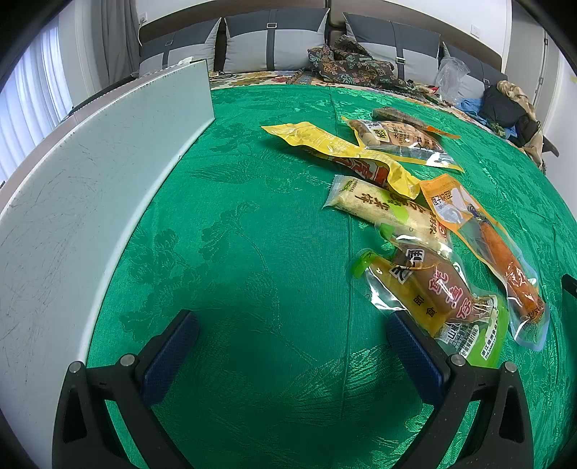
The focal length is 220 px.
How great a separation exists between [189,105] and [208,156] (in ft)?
0.245

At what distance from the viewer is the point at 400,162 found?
19.8 centimetres

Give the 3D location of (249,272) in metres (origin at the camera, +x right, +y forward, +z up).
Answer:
(-0.024, 0.125, -0.014)

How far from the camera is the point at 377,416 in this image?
78mm

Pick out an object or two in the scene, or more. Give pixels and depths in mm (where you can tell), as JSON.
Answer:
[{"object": "green tablecloth", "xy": [252, 224], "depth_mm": 146}, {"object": "orange sausage packet", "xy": [483, 237]}, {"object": "yellow packet", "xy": [343, 152], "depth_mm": 174}, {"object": "pale corn packet", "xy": [382, 209], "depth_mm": 136}, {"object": "brown snack packet", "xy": [400, 137], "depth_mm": 195}, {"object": "long white board", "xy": [90, 188]}]

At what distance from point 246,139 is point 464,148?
1.099 feet

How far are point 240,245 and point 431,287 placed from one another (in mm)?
114

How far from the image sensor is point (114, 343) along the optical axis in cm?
9.3

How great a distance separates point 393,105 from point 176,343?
0.480m

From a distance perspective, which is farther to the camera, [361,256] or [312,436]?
[361,256]

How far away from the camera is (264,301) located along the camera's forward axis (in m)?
0.115

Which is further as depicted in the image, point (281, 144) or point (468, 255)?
point (281, 144)

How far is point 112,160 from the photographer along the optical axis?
4.19 inches

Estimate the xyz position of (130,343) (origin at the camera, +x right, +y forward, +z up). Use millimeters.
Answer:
(-93, 95, -55)

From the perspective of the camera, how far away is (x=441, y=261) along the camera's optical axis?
0.103m

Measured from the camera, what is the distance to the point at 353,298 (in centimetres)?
11.5

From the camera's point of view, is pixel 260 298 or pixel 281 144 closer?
pixel 260 298

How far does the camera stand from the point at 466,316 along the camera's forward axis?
0.090m
